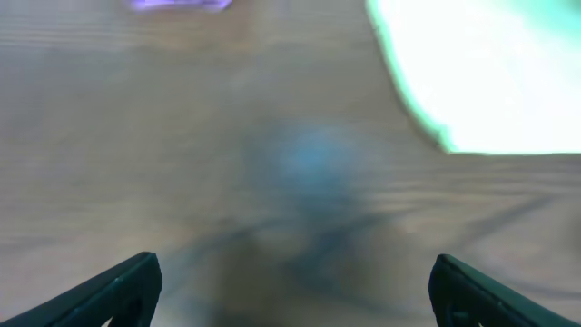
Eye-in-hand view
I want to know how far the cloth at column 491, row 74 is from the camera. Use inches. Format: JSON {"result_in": 11.9}
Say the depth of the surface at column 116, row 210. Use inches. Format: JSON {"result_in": 8.2}
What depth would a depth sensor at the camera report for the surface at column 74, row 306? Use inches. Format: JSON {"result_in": 2.4}
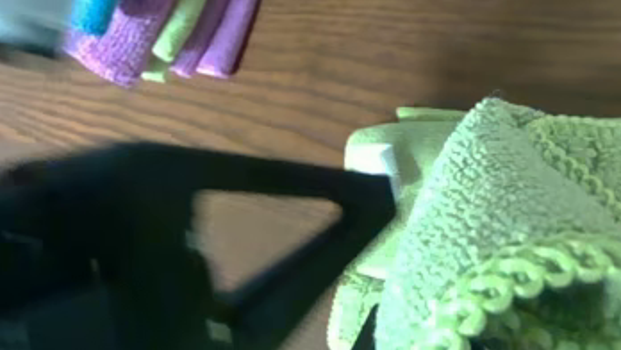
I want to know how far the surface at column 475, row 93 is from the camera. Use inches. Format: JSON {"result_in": 9.4}
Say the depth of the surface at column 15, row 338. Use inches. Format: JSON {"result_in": 4.1}
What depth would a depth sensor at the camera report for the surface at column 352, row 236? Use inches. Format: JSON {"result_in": 6.5}
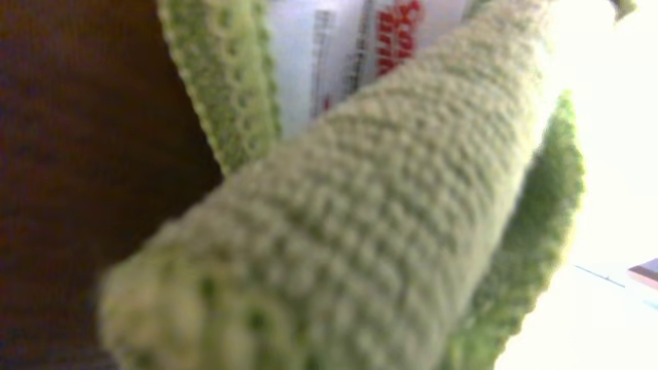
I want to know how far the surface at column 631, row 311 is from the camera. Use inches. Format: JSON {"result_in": 77.3}
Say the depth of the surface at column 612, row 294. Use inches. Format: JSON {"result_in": 75.5}
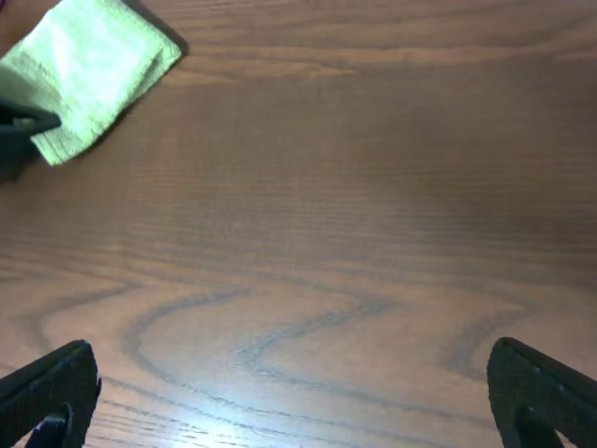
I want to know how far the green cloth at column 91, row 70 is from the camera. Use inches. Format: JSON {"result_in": 13.5}
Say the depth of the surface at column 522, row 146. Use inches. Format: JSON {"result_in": 11.2}
